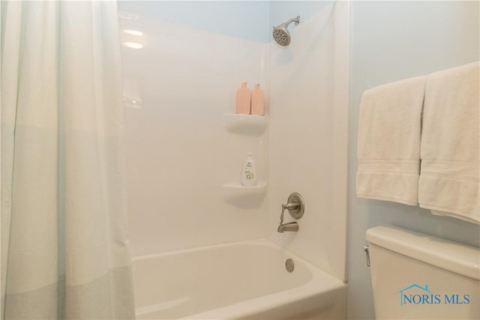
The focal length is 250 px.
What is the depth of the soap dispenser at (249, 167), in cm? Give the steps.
Endpoints: (248, 152), (248, 186)
Physical span ≈ 21.4 cm
Span in pixels = 186 - 152 = 34 px
Depth = focal length * physical span / span in pixels = 250 * 21.4 / 34 = 157.4 cm
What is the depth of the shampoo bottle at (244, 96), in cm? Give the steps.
Endpoints: (244, 82), (243, 114)
Physical span ≈ 20.6 cm
Span in pixels = sqrt((244 - 243)^2 + (114 - 82)^2) = 32 px
Depth = focal length * physical span / span in pixels = 250 * 20.6 / 32 = 160.9 cm
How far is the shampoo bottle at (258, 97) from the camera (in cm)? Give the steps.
Endpoints: (258, 83), (257, 115)
Physical span ≈ 20.6 cm
Span in pixels = sqrt((258 - 257)^2 + (115 - 83)^2) = 32 px
Depth = focal length * physical span / span in pixels = 250 * 20.6 / 32 = 160.9 cm
